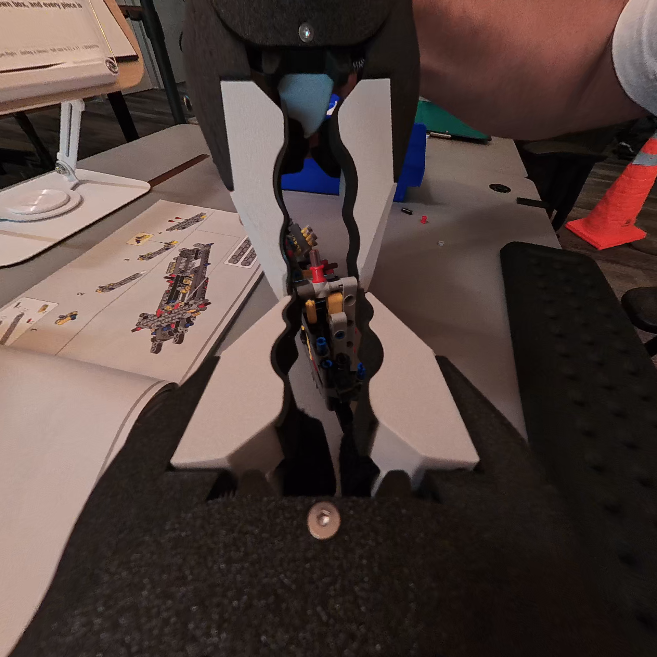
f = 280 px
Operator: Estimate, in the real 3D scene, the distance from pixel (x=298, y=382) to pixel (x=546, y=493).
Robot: Pixel (x=298, y=382) and pixel (x=546, y=493) sit about 168 millimeters from each other.
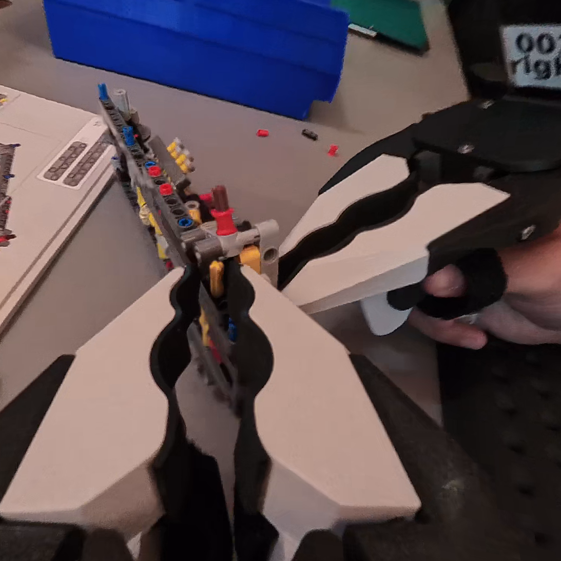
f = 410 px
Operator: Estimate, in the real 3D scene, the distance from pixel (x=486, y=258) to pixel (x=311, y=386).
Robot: Pixel (x=486, y=258) and pixel (x=311, y=386) sit about 122 millimeters from each other.
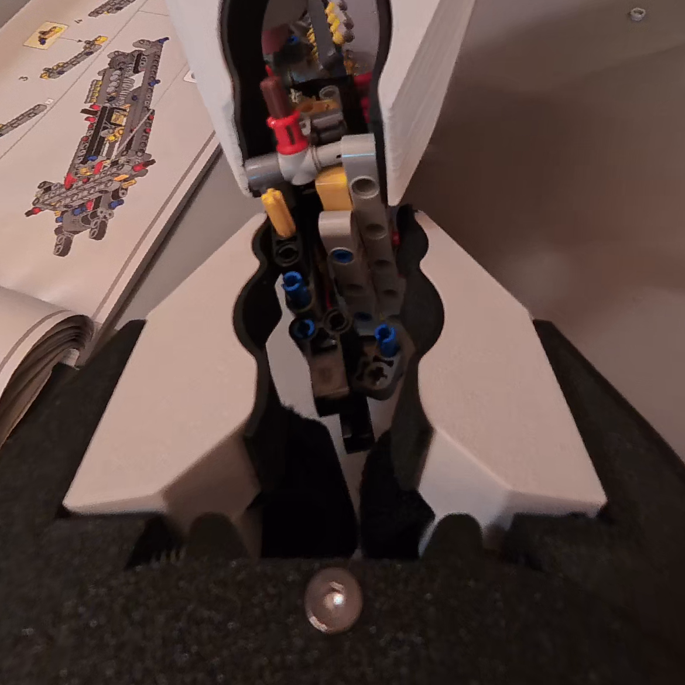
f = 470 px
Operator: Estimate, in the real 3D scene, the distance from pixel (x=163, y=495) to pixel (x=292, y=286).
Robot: Pixel (x=163, y=495) and pixel (x=292, y=286) sit about 60 millimeters from each other.
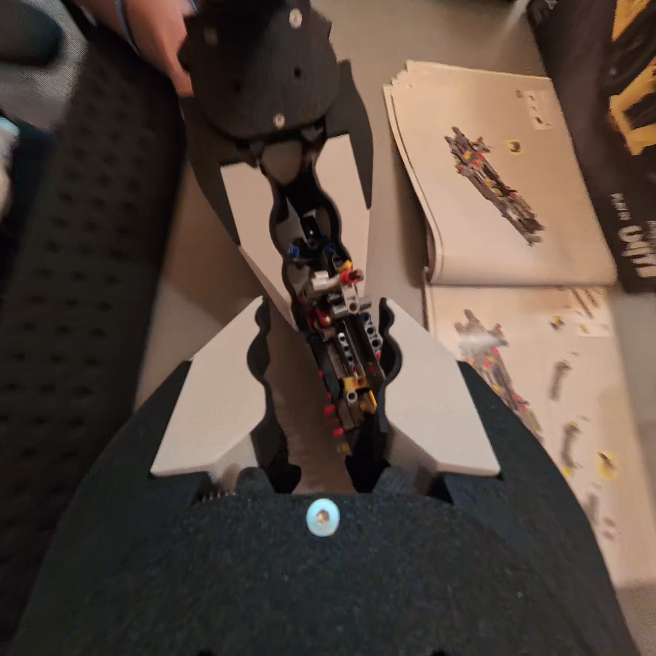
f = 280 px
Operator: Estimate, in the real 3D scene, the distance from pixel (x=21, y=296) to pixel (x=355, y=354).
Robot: Pixel (x=21, y=296) and pixel (x=355, y=354) sit about 252 millimeters from each other.
